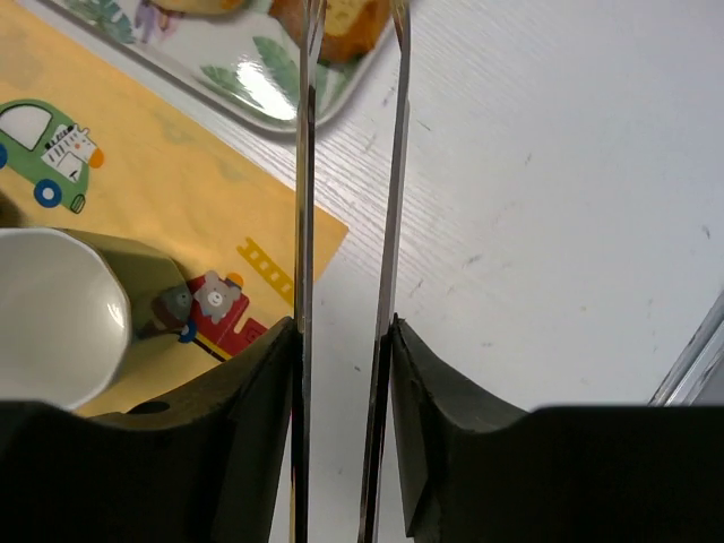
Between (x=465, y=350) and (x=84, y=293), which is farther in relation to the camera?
(x=465, y=350)

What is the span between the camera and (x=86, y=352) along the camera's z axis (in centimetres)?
19.5

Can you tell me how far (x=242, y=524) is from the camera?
8.3cm

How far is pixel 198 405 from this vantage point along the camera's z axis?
3.02 inches

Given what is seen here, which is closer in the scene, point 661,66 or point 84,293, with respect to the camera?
point 84,293

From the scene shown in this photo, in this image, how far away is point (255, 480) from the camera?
9.1 centimetres

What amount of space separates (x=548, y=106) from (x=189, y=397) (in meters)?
0.311

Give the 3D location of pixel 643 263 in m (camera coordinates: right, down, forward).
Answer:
(0.201, -0.011, 0.314)

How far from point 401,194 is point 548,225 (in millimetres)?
106

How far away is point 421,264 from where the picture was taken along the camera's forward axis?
1.011 ft

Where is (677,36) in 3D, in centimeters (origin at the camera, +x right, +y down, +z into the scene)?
(22.1, -16.9, 30.8)

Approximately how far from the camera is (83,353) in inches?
7.69

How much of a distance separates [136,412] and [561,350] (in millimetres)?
302

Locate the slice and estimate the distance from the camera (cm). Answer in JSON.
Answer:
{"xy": [353, 23], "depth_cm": 26.3}

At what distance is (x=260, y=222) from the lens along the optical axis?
0.302 meters

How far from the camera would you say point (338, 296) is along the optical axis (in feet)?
1.007

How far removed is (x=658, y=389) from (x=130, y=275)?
35.4cm

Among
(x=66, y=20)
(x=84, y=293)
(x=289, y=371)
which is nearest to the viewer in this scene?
(x=289, y=371)
